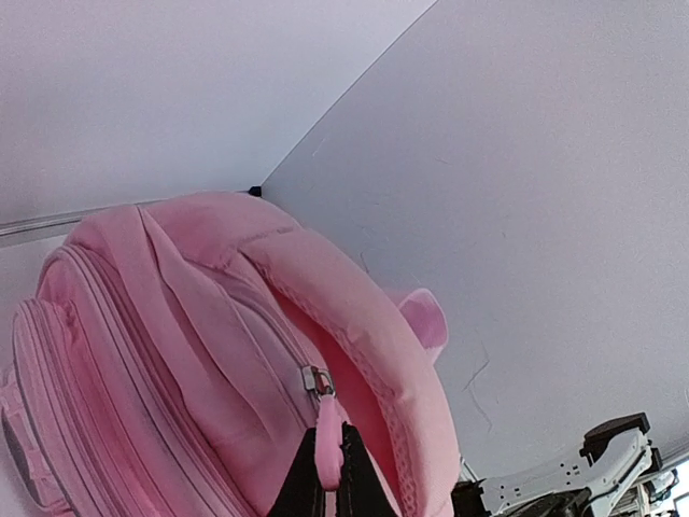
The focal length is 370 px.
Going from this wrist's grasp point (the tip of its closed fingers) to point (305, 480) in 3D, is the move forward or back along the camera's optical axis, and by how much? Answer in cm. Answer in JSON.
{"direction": "back", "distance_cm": 2.8}

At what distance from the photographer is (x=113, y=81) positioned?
361 millimetres

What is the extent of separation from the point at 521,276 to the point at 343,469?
2.094ft

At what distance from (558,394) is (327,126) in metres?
0.739

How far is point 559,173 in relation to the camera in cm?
54.2

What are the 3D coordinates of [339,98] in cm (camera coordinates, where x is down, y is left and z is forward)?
(-32.5, -0.9, 73.4)

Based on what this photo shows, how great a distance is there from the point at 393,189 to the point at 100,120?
534 millimetres

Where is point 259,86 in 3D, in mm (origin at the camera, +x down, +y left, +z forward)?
(-272, 124, 554)

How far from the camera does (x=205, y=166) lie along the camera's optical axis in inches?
25.92

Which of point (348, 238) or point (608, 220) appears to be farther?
point (348, 238)

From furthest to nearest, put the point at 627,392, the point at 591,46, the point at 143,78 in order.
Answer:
the point at 627,392
the point at 591,46
the point at 143,78

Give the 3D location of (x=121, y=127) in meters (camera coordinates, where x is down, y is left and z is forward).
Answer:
(-0.174, 0.300, 0.434)

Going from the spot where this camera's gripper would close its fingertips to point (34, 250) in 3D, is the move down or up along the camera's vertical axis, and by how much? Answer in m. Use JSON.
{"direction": "up", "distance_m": 0.054}

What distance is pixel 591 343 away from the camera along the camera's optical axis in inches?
21.72

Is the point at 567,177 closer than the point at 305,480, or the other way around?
the point at 305,480

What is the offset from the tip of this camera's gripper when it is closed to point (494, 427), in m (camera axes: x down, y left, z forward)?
(0.327, -0.344, 0.586)

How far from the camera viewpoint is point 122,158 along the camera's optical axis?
19.22 inches

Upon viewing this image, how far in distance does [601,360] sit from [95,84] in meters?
0.909

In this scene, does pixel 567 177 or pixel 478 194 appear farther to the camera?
pixel 478 194

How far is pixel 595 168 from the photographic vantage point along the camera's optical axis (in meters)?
0.503

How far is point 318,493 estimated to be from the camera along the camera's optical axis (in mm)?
63

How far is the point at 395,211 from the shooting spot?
720 mm

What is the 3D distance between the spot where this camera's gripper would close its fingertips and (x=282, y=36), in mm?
541

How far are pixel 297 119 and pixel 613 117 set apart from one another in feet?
1.968

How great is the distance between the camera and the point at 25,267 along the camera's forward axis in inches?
15.15

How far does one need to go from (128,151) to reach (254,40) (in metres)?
0.250

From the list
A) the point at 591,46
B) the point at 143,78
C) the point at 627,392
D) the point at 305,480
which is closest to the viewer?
the point at 305,480
